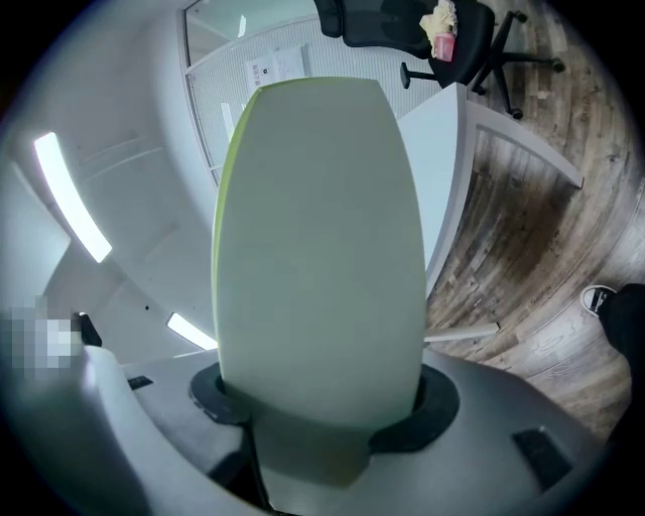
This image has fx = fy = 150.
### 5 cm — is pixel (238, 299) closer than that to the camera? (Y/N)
N.

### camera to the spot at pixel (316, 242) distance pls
7.2 cm from the camera.

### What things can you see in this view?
I can see a pale green panel, a black wheeled chair, white furniture, ceiling lights, a wood-look floor and a person's foot in a shoe.

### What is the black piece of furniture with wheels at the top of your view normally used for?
Sitting on

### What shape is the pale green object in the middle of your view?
It looks like a tall panel with gently bulging sides and a flatter top edge.

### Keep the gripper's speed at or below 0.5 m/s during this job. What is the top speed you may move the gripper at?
0.5 m/s

